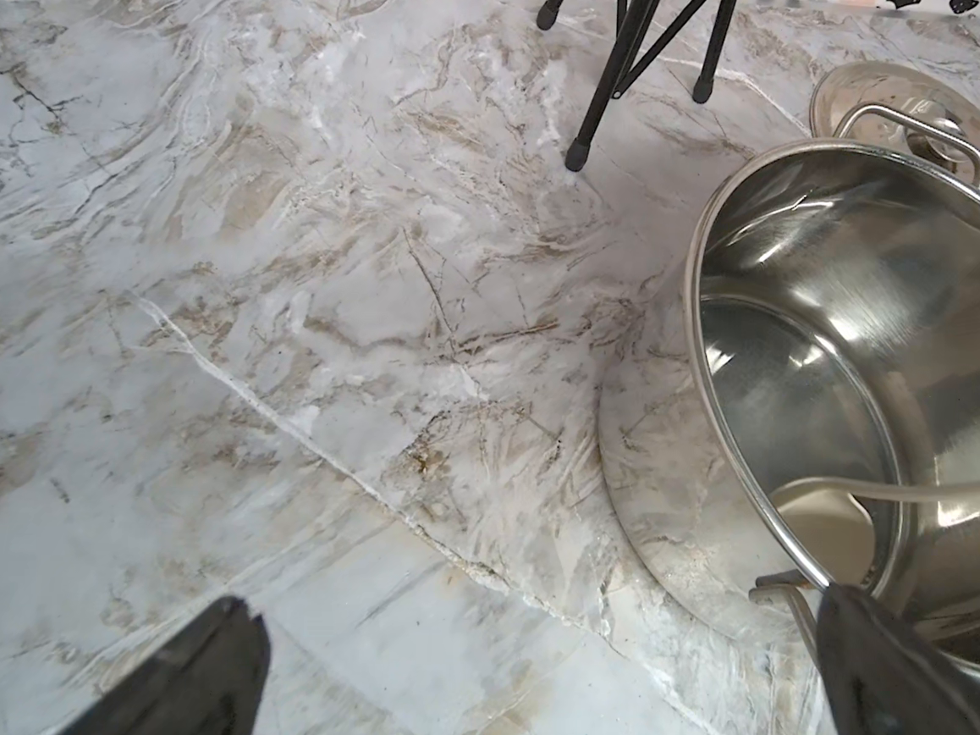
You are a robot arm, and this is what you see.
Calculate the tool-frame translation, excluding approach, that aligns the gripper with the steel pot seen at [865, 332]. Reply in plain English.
It's 25.2 cm to the right and 13.4 cm down in the gripper's frame.
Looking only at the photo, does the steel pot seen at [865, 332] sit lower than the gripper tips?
No.
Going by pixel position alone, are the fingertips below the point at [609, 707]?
No.
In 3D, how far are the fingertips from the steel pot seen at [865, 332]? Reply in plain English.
43.0 cm, roughly.
